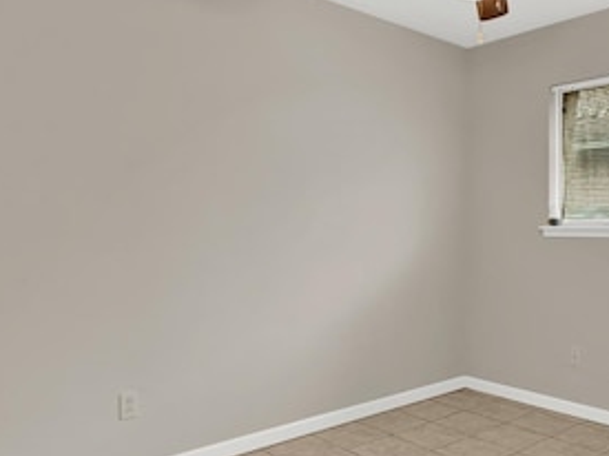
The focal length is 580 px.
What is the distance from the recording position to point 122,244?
2.91 metres

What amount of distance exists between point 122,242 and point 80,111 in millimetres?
603

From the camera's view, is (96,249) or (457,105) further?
(457,105)

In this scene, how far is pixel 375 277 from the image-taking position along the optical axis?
3.82 metres

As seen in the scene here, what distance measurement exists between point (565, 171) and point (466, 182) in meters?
0.79

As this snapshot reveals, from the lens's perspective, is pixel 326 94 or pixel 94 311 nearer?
pixel 94 311

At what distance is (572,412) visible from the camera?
139 inches

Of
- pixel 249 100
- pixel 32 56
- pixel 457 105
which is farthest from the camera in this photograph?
pixel 457 105

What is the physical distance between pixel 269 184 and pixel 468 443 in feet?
6.07

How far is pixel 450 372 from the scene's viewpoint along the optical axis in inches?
167

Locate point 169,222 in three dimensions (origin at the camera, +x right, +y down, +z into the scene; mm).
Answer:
(-620, -25, 3032)

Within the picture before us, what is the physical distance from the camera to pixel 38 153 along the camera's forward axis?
2720 millimetres

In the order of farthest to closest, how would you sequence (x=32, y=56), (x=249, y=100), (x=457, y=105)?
(x=457, y=105) → (x=249, y=100) → (x=32, y=56)

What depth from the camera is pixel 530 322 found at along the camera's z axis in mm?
3818

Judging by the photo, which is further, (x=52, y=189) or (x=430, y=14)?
(x=430, y=14)

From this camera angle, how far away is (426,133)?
4.09m

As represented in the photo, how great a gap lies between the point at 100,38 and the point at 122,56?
0.11 m

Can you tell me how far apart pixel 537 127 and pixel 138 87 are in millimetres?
2513

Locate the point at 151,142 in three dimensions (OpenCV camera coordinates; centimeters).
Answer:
(-69, -41, 299)

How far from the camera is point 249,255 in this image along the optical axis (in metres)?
3.29

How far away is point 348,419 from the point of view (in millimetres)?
3674

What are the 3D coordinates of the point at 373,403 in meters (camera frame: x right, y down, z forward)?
(0.48, 1.15, 3.79)

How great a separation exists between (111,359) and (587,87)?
10.5 ft
